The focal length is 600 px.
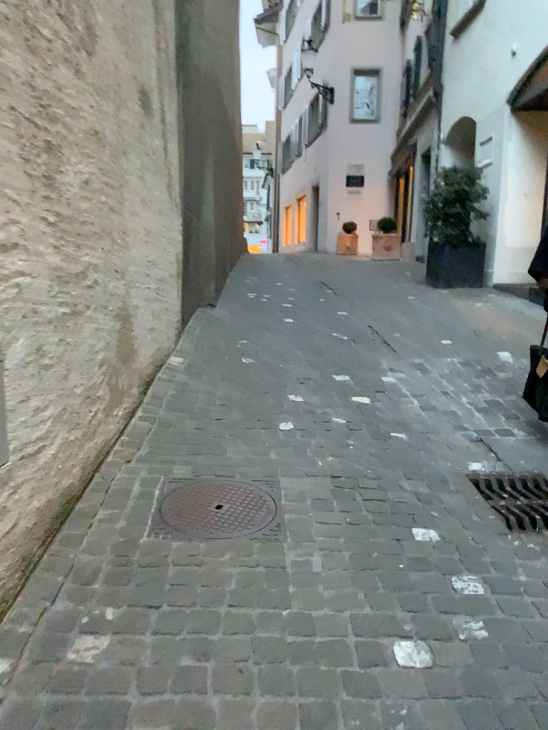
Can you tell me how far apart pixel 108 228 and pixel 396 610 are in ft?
6.26

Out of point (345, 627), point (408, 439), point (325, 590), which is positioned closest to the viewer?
point (345, 627)

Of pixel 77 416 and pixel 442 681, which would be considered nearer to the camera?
pixel 442 681

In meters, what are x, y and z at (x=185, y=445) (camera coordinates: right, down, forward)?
(-0.43, 0.43, 2.98)

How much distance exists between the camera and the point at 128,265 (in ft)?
10.1

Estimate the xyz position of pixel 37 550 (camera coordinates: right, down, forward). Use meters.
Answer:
(-0.74, 0.61, 1.91)

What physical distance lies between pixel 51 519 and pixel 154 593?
456mm

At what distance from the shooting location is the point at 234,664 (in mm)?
1592

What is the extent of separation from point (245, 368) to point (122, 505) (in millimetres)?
1971

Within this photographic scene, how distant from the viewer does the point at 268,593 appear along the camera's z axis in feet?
6.22

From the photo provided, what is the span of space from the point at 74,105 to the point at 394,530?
198 cm

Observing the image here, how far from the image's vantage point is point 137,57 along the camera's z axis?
3.36 meters

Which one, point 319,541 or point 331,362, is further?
point 331,362

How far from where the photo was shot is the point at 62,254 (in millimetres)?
2078

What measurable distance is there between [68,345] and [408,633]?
1451 mm

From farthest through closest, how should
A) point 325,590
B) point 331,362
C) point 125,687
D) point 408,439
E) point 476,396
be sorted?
point 331,362, point 476,396, point 408,439, point 325,590, point 125,687

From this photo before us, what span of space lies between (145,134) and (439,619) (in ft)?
10.1

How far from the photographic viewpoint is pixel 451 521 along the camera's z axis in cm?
239

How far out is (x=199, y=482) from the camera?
2.64 meters

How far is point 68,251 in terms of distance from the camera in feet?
6.99

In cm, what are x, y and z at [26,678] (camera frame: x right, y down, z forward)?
(-62, 81, 151)

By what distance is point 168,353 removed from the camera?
4.38 m

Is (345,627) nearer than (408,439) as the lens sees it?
Yes
